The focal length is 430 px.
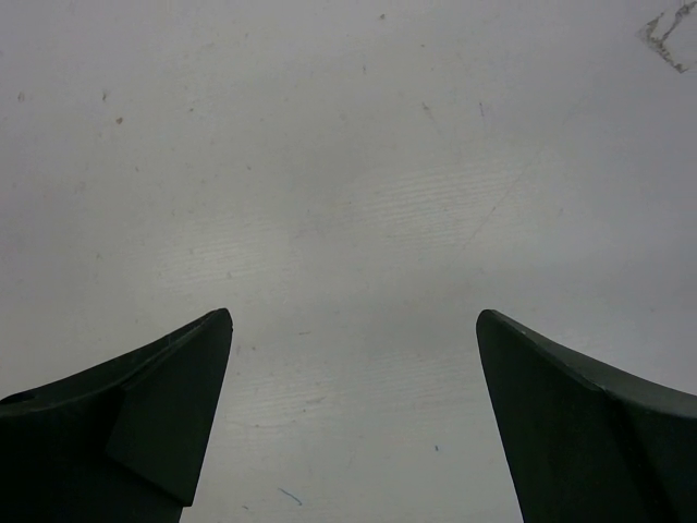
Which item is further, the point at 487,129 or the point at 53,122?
the point at 53,122

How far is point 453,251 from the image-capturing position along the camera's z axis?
33.6 centimetres

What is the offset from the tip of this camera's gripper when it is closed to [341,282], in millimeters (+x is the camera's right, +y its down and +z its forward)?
(-12, -6, 204)

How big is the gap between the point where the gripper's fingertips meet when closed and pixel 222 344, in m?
0.04

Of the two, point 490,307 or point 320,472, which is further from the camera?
point 320,472

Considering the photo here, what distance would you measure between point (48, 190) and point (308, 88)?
267mm

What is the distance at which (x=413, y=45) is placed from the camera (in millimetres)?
333

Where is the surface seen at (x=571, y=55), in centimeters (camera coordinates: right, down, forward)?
(15.8, -15.8, 31.3)

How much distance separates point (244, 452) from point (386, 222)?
236 millimetres

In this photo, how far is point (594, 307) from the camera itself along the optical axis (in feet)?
1.05

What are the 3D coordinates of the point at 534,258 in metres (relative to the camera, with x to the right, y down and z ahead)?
(0.135, -0.007, 0.325)

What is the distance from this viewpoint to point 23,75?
0.40 m

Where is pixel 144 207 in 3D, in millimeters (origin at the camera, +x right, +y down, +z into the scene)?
(-191, -55, 382)

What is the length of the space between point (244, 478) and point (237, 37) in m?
0.38

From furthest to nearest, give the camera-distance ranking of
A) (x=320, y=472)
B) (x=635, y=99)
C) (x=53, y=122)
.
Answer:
(x=53, y=122), (x=320, y=472), (x=635, y=99)

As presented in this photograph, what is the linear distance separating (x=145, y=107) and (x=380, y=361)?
11.91 inches

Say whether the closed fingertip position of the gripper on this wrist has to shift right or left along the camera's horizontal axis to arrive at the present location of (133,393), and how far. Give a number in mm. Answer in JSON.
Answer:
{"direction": "left", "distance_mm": 43}

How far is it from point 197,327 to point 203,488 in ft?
1.09

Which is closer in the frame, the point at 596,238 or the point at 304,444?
the point at 596,238

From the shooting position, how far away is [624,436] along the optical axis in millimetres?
69

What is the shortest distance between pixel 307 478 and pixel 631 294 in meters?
0.30

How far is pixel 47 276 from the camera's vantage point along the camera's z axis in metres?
0.40

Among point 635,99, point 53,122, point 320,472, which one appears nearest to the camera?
point 635,99

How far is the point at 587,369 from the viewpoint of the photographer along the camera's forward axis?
0.09 meters

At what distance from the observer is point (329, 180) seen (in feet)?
1.15

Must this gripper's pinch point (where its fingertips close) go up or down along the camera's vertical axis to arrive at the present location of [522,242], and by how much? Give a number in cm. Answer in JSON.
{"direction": "up", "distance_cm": 3.8}

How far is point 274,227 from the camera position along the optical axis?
36.1 cm
